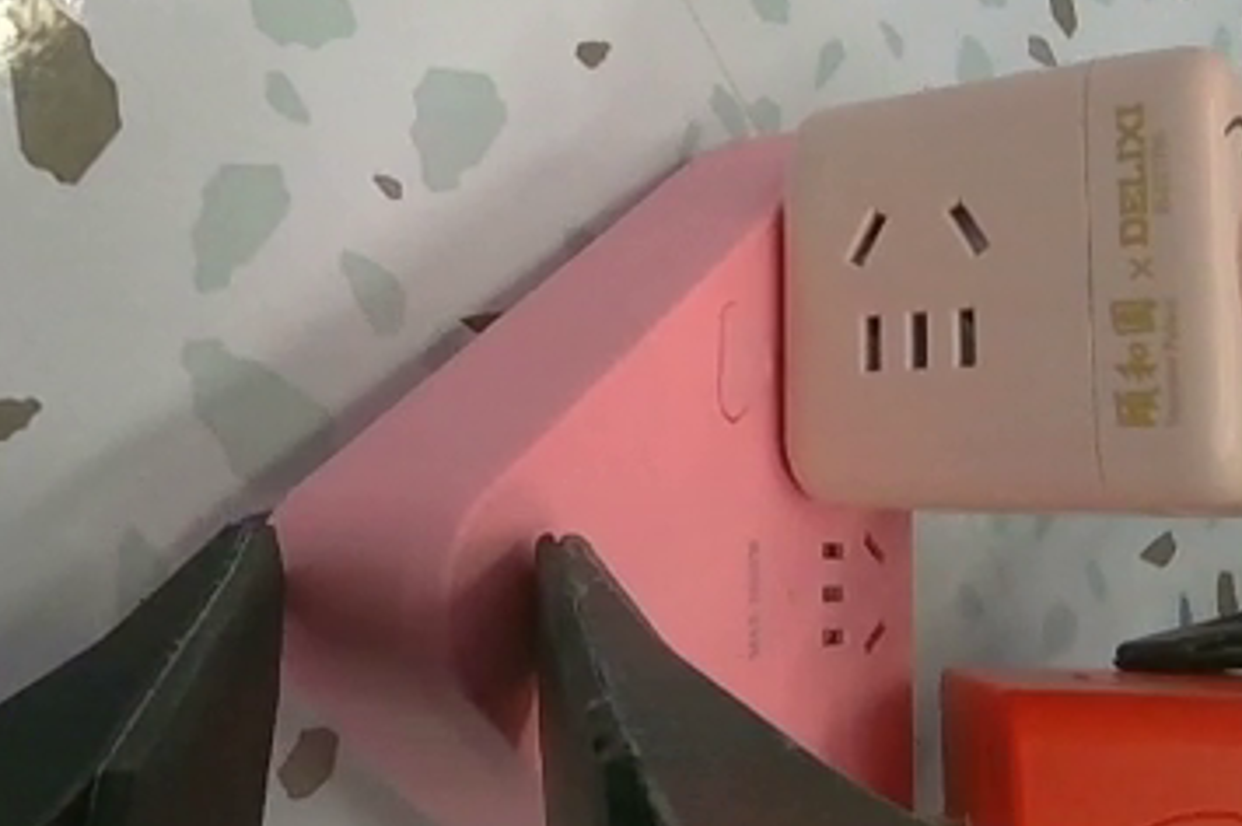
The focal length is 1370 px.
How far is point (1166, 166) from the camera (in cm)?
16.3
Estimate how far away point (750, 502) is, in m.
0.184
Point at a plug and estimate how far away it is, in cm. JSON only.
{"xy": [1051, 267], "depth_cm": 16.9}
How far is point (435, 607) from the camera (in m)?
0.133
